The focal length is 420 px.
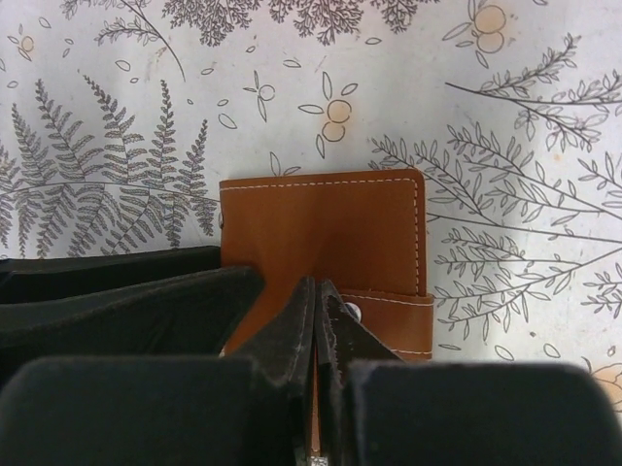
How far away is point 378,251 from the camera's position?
0.146 metres

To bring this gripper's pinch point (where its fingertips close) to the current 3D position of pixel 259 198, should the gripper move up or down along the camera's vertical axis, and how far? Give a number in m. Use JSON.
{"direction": "up", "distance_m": 0.033}

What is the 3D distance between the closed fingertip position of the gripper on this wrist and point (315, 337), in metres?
0.056

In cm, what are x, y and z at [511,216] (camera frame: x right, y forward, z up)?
(7.0, 14.6, 0.6)

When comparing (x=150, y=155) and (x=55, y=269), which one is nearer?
(x=55, y=269)

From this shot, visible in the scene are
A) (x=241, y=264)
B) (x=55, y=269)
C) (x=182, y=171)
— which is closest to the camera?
(x=55, y=269)

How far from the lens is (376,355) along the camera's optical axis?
8.1 centimetres

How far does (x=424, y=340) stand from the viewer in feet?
0.469

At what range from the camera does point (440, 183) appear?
15.2 centimetres

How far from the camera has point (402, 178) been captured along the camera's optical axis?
0.143 meters

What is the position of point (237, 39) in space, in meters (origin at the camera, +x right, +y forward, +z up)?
(-0.030, 0.174, 0.080)

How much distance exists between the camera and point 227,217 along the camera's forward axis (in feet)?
0.539

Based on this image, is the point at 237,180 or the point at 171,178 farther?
the point at 171,178

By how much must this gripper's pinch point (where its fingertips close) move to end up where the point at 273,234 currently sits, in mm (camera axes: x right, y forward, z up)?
(-16, 10, 19)

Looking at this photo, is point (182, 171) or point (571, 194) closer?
point (571, 194)

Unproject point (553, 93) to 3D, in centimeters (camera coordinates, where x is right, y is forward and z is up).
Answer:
(8.2, 14.0, 4.7)

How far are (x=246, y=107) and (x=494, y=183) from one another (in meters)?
0.101

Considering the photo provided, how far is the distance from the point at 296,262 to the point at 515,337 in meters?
0.083

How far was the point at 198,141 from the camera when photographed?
0.181 m

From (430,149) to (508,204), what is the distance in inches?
1.32

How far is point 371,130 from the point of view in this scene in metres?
0.159

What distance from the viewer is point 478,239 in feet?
0.490

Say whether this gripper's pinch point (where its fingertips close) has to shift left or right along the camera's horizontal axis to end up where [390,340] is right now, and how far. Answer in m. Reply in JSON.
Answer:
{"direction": "right", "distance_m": 0.026}

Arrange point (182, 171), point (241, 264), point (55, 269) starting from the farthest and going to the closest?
point (182, 171) → point (241, 264) → point (55, 269)

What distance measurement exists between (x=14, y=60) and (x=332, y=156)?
17.2 cm

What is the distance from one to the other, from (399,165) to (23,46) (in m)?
0.194

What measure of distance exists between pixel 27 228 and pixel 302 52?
163mm
